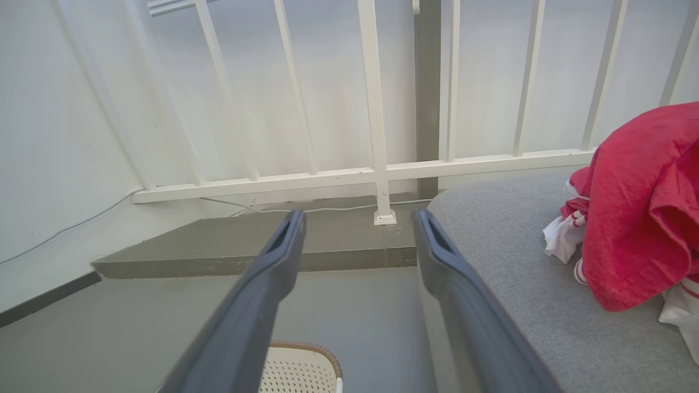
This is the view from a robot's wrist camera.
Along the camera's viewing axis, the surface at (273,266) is 8.0cm out.
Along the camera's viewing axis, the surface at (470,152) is 98.1cm out.
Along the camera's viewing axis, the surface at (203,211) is 105.9cm out.
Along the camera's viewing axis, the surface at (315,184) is 81.8cm out.
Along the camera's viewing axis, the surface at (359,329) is 62.2cm out.
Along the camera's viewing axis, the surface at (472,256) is 33.8cm out.
